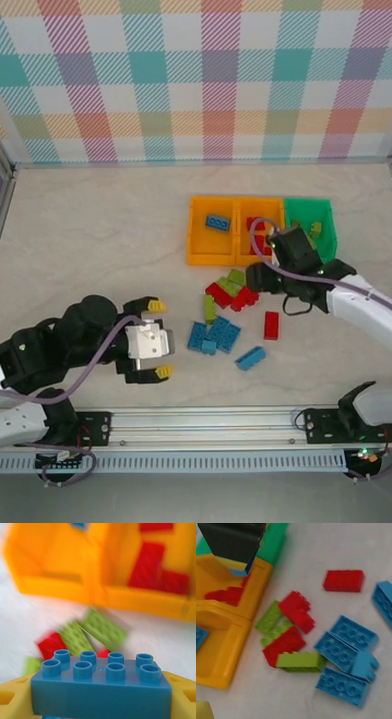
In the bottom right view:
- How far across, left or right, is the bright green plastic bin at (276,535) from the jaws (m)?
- Left 0.103 m
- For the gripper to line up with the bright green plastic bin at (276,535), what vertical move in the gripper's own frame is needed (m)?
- Up 0.031 m
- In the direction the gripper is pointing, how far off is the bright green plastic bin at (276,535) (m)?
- 0.435 m
